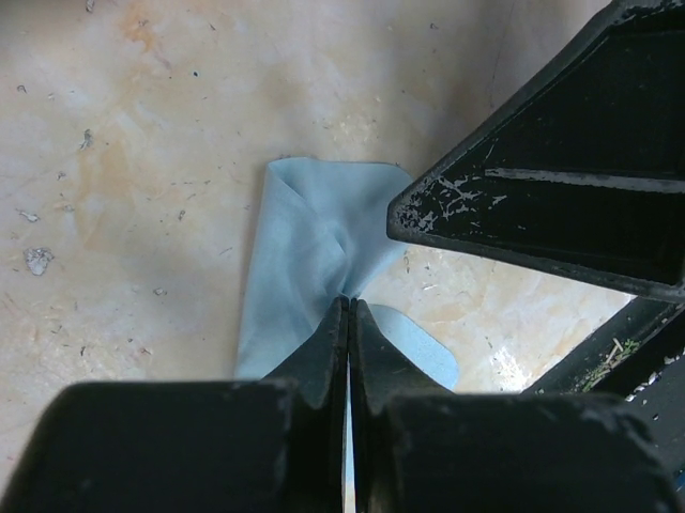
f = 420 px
### If we only count the gripper's forward direction, how far is the light-blue cloth located at 322,243 from the fingertips?
about 2.4 centimetres

### Test item: indicate whether the light-blue cloth located at 322,243 is located left or right of the gripper.
left

